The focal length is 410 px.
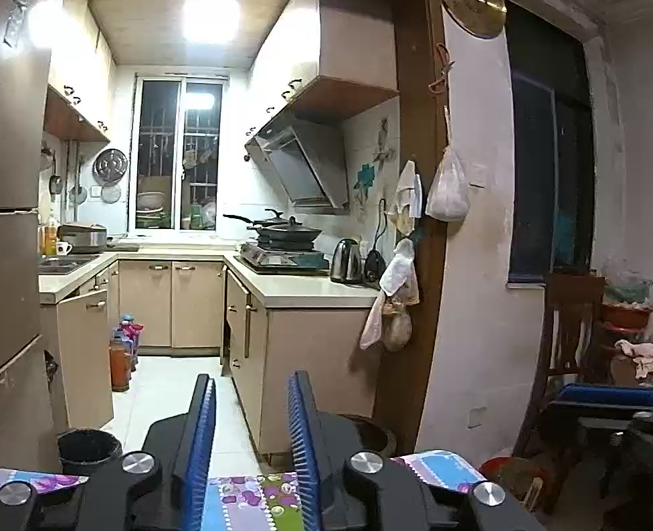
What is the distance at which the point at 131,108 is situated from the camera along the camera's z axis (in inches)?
116.46

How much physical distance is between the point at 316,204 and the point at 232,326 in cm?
87.6

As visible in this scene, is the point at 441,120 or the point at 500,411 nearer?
the point at 441,120

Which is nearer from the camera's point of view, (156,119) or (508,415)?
(508,415)

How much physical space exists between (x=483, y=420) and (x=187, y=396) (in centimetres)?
166.4

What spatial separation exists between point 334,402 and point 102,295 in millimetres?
1131

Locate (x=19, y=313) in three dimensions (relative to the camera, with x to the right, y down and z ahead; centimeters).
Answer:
(-73.3, 11.6, 79.0)

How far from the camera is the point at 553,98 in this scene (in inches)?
68.89

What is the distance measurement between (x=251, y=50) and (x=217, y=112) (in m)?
0.735

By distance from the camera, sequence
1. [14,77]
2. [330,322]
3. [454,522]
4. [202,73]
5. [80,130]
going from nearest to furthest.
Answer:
1. [454,522]
2. [14,77]
3. [330,322]
4. [80,130]
5. [202,73]

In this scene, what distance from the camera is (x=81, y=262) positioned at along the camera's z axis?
2064mm

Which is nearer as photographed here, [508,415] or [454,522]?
[454,522]

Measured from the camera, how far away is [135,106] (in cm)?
298.1

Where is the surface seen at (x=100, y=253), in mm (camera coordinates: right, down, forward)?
(-1566, -92, 2576)

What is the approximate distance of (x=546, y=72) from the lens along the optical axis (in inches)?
67.78

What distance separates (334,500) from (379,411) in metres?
1.794

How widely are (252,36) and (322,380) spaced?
2.270 meters

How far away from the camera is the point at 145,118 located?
3.080 metres

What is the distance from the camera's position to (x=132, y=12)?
1970 mm

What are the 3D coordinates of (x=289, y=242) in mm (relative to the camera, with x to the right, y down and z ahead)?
(-197, -125, 2198)

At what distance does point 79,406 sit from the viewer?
57.02 inches

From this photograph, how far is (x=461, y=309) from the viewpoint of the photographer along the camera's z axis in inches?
59.79

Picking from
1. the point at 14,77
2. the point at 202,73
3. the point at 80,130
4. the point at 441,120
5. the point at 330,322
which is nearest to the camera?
the point at 14,77
